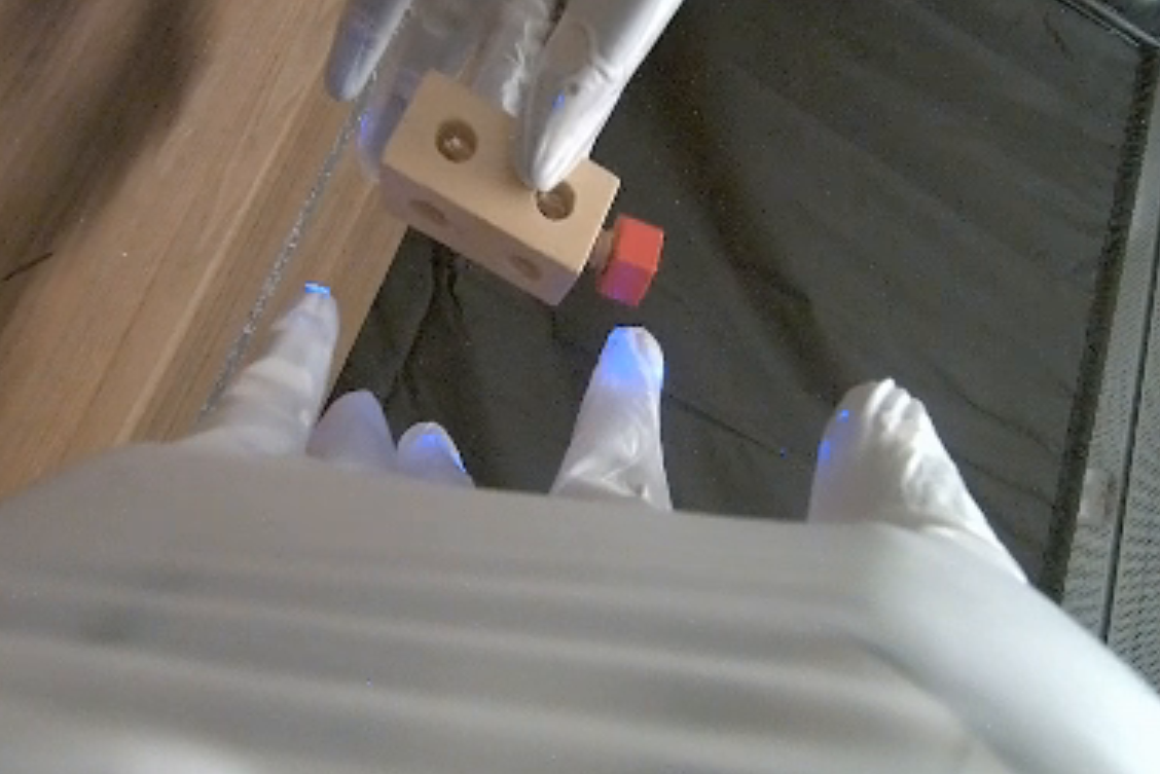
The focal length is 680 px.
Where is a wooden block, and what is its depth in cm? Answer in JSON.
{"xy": [498, 189], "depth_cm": 19.7}
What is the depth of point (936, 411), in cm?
78.9
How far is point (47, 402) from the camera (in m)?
0.264
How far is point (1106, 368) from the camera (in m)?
0.837
